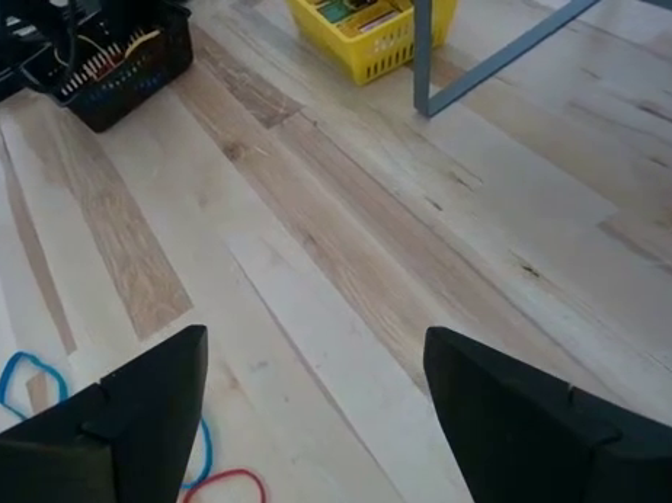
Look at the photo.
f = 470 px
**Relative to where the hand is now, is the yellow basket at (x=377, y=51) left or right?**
Should be right.

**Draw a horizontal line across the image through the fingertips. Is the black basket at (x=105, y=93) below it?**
No.

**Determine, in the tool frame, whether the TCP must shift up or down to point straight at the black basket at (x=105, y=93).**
Shift up.

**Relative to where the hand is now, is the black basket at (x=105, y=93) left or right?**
Should be left.

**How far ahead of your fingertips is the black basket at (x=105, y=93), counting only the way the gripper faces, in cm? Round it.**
38 centimetres in the pointing direction.

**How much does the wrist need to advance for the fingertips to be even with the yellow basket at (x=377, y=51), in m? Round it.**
Around 0.33 metres forward.

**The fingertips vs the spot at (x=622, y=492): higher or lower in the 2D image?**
In the 2D image, the fingertips appear higher than the spot at (x=622, y=492).

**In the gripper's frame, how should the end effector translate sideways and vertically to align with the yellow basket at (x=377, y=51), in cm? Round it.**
Go 7 centimetres right and 8 centimetres up.

